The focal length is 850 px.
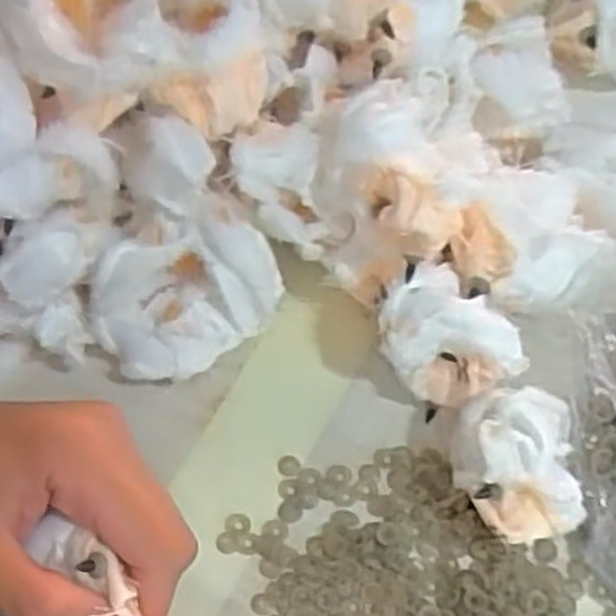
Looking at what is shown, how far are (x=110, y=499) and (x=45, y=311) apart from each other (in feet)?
0.36

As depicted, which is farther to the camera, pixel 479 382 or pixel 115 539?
pixel 479 382

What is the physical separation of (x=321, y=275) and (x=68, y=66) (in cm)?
13.9

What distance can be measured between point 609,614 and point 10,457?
24.4 cm

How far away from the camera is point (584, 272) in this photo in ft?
1.20

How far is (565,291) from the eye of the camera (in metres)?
0.37

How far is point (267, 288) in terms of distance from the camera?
35.0 cm

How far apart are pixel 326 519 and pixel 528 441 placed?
0.08 metres

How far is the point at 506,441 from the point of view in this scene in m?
0.33

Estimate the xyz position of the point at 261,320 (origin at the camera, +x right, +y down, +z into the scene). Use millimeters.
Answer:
(-20, 6, 354)

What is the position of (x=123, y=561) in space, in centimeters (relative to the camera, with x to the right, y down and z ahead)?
(-5.9, 8.1, 26.0)

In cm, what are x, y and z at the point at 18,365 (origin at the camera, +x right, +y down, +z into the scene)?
(-12.5, 2.4, 35.4)

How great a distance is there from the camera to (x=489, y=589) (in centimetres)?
33.5

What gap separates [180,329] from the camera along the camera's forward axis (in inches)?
13.58

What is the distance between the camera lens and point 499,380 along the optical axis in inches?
13.81

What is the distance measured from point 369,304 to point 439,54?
0.356 ft

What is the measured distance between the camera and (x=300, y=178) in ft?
1.15

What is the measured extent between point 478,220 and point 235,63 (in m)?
0.11

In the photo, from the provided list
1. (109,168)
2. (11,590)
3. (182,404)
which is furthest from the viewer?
(182,404)

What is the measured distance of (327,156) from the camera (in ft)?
1.15

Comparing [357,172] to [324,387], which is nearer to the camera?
[357,172]

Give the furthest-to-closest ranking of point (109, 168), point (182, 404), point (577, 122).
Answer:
point (577, 122), point (182, 404), point (109, 168)

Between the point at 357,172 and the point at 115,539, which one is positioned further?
the point at 357,172
